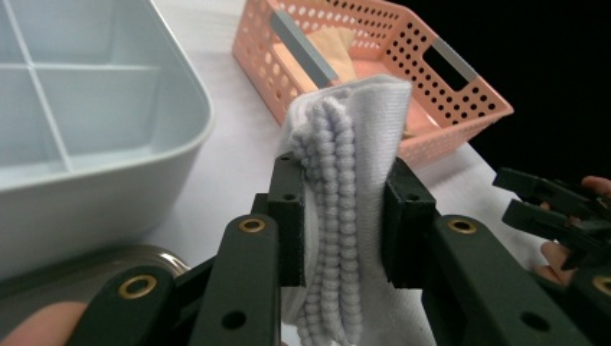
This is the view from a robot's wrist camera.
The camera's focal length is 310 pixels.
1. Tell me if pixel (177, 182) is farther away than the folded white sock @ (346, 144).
yes
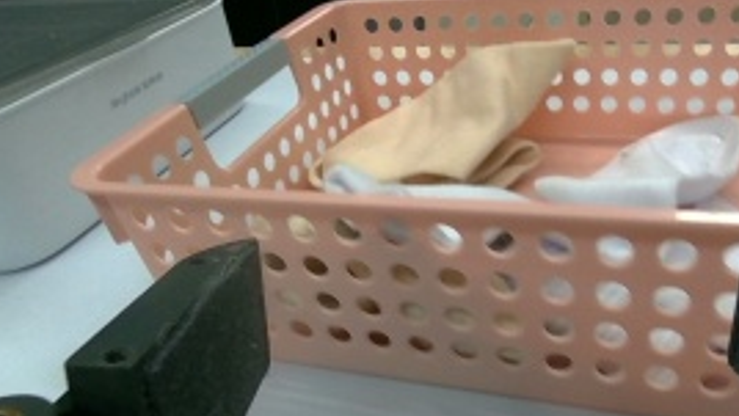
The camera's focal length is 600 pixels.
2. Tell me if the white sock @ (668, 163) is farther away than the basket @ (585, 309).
yes
